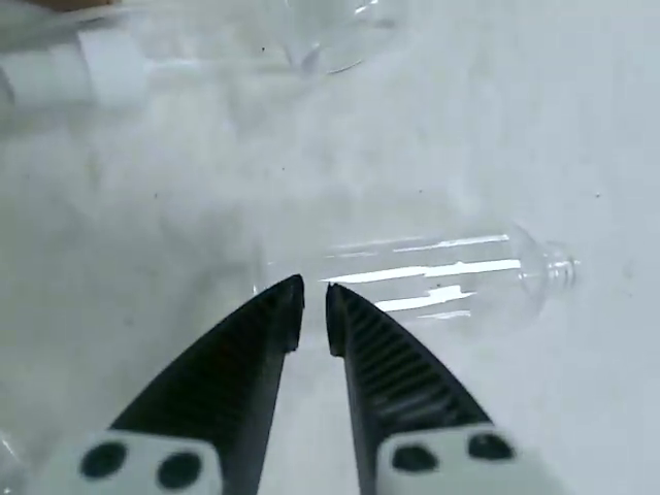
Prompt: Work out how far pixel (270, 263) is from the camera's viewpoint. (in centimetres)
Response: 17 cm

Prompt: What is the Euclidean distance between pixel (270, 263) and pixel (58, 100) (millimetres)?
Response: 88 mm

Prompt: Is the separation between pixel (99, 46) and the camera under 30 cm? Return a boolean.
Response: true

